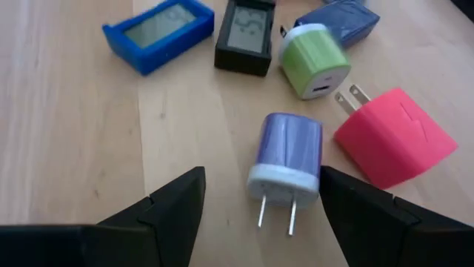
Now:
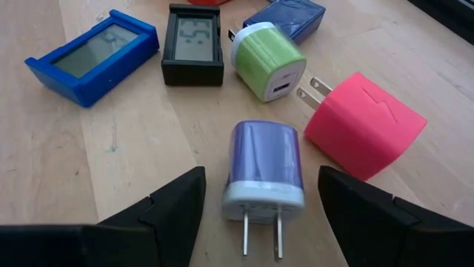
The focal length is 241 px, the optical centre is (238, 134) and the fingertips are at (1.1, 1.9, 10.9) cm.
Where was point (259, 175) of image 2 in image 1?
[280, 161]
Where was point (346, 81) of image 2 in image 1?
[385, 94]
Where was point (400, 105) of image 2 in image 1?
[434, 126]
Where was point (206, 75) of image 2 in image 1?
[252, 64]
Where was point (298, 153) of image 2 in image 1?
[320, 147]
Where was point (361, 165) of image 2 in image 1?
[382, 174]
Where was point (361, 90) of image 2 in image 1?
[399, 105]
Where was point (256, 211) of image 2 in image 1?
[275, 192]
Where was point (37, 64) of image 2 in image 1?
[110, 31]
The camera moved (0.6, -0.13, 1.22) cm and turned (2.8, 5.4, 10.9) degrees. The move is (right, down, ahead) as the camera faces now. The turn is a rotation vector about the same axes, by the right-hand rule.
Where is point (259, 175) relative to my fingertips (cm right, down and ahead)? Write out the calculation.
In image 1: (280, 161)
Lens distortion: small
Without the rotation = (280, 161) rotated by (-2.8, -5.4, -10.9) degrees = (263, 166)
Parallax in y = 166 - 175 = -9 px, too small to triangulate
Depth by eye ~ 8.5 cm
Right of the camera = (x - centre x) * depth / focal length = (259 - 238) * 8.5 / 241 = 0.7 cm
Down from the camera = (y - centre y) * depth / focal length = (175 - 134) * 8.5 / 241 = 1.4 cm
From the fingertips = (right, down, depth) - fingertips = (0.7, 1.4, 8.5) - (1.1, 1.9, 10.9) = (-0.4, -0.5, -2.4) cm
Between the fingers? maybe
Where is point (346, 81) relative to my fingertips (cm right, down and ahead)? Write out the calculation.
In image 1: (385, 94)
Lens distortion: small
Without the rotation = (385, 94) rotated by (-2.8, -5.4, -10.9) degrees = (346, 84)
Parallax in y = 84 - 81 = 3 px, too small to triangulate
Depth by eye ~ 11.0 cm
Right of the camera = (x - centre x) * depth / focal length = (346 - 238) * 11.0 / 241 = 4.9 cm
Down from the camera = (y - centre y) * depth / focal length = (81 - 134) * 11.0 / 241 = -2.4 cm
From the fingertips = (right, down, depth) - fingertips = (4.9, -2.4, 11.0) - (1.1, 1.9, 10.9) = (3.8, -4.3, 0.1) cm
Between the fingers? no
